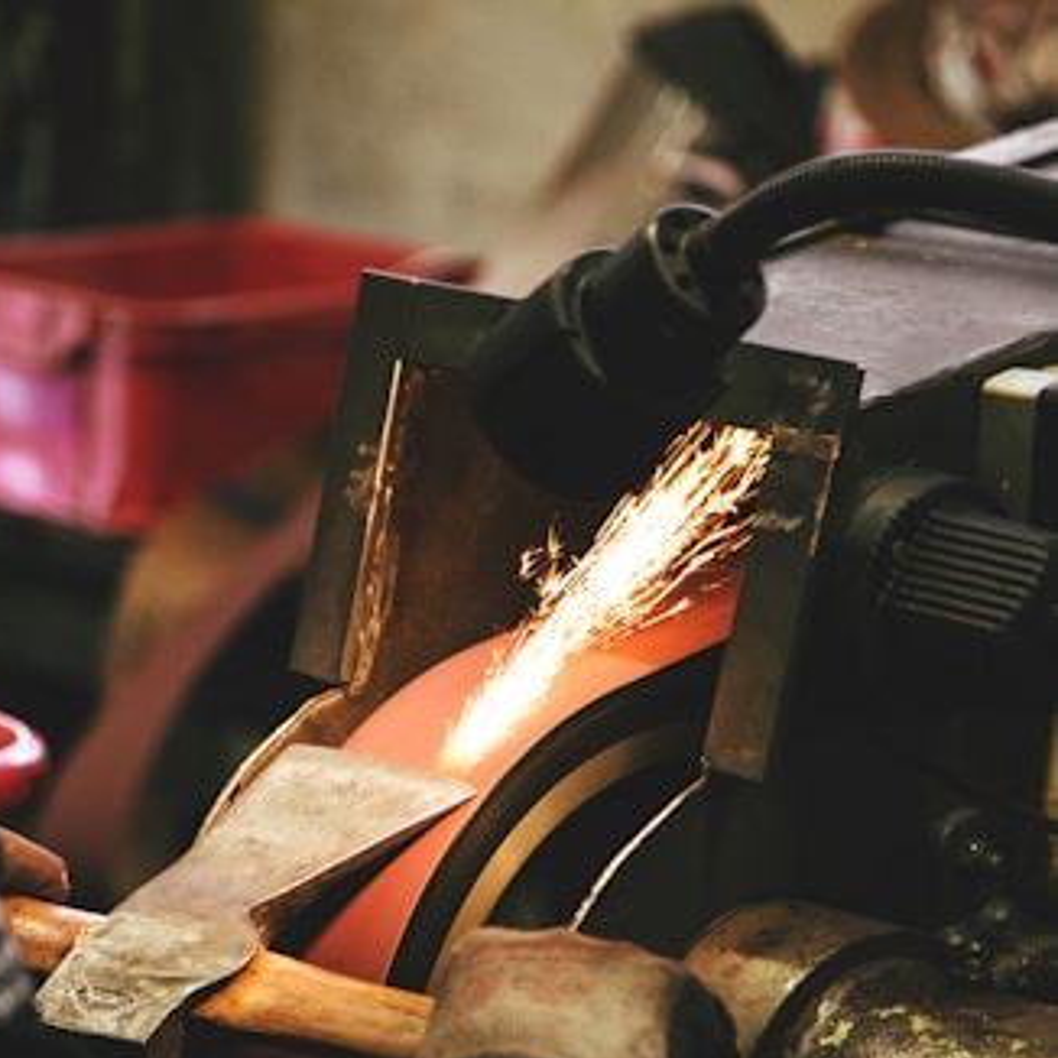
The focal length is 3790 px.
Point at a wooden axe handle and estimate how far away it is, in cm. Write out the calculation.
Pixel: (258, 991)
Edges: (8, 920), (420, 1036)
Span in pixels = √((420 - 8)² + (1036 - 920)²) = 428 px
Physical span ≈ 18.3 cm
Depth = focal length × physical span / span in pixels = 3790 × 18.3 / 428 = 162.0 cm
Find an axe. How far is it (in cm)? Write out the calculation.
Pixel: (238, 920)
Edges: (50, 1023), (472, 793)
Span in pixels = √((472 - 50)² + (1023 - 793)²) = 481 px
Physical span ≈ 21.3 cm
Depth = focal length × physical span / span in pixels = 3790 × 21.3 / 481 = 167.8 cm
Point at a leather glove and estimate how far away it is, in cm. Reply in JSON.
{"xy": [572, 1033], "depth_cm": 151.4}
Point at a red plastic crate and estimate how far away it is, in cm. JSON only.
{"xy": [131, 355], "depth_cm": 372.2}
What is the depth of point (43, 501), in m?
3.910
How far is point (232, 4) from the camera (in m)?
4.996
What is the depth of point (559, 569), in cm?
186.9
